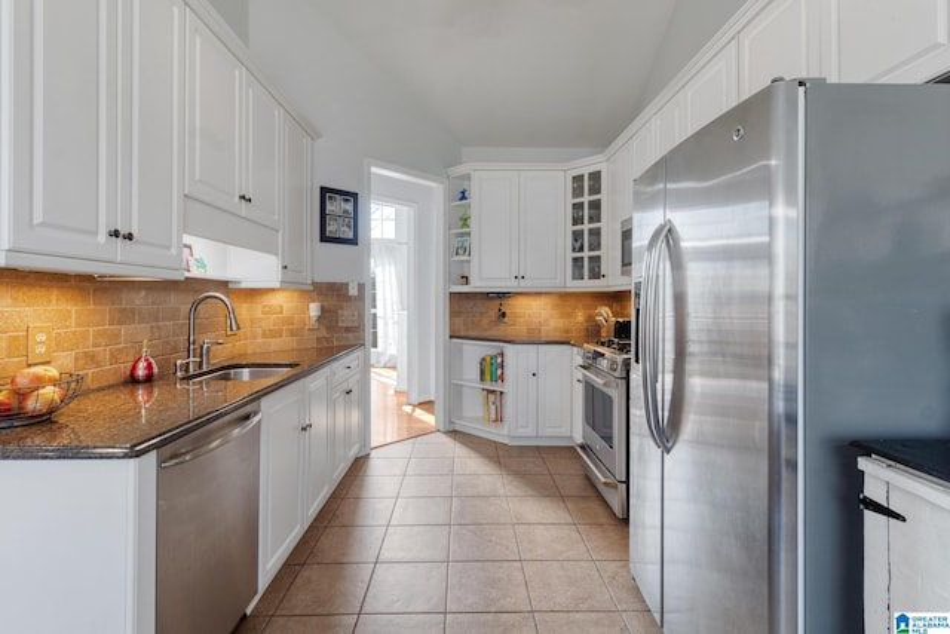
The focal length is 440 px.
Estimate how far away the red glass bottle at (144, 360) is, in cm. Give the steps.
Edge pixels: (148, 342), (130, 379)
Real size ≈ 17.2 cm
Size in the image = √((148 − 130)² + (379 − 342)²) = 41 px
Distance = focal length × real size ÷ size in the image = 440 × 17.2 ÷ 41 = 184.6 cm
